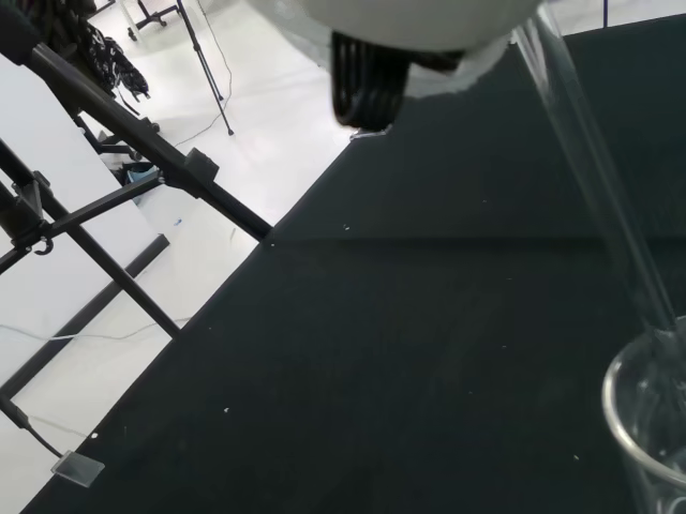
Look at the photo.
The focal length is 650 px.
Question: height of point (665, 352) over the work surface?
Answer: It's 89 mm up.

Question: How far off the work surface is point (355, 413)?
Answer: Its height is 0 mm.

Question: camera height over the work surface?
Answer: It's 268 mm up.

